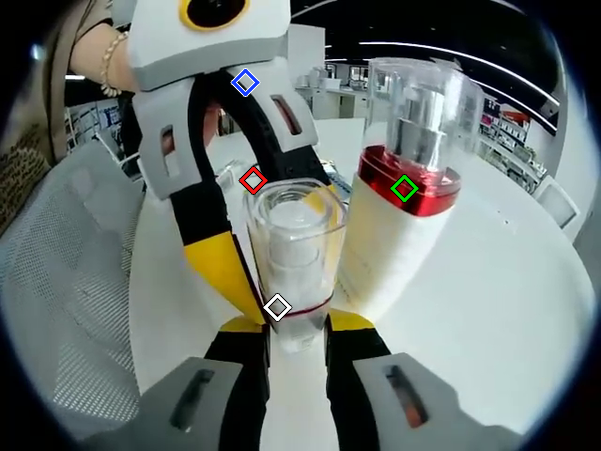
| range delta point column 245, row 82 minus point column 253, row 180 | -23.4 cm |
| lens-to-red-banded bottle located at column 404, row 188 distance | 5.7 cm |
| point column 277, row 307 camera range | 7.4 cm |
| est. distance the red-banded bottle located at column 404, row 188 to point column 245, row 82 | 9.0 cm |
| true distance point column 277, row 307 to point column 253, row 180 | 27.1 cm |
